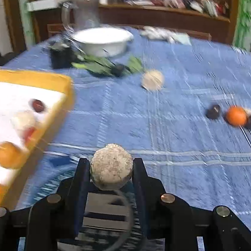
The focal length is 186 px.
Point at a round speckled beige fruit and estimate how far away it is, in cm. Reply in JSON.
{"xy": [112, 171], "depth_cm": 11.1}
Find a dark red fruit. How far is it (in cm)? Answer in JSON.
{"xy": [37, 105], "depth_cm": 27.3}
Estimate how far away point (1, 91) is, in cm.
32.0
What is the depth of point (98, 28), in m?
0.496
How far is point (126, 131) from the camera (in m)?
0.248
